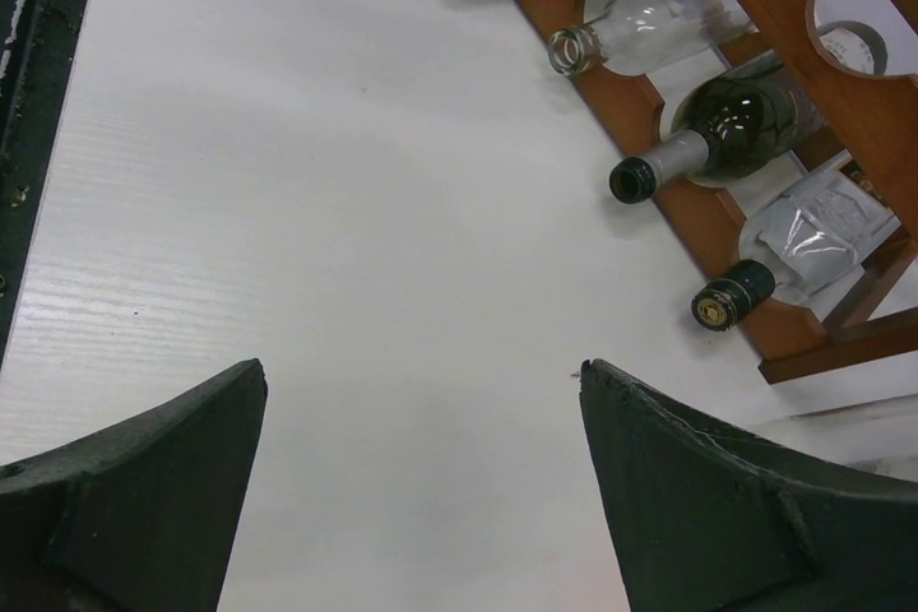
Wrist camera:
Which side edge of the image, right or left, would the wine bottle at (x=645, y=32) reach first if pushed sideways along the shortest route out? -> right
If you guide a person facing the camera toward the wine rack at (x=881, y=111) by clock directions, with 12 straight ahead, is it closer to 9 o'clock or 3 o'clock? -> 9 o'clock
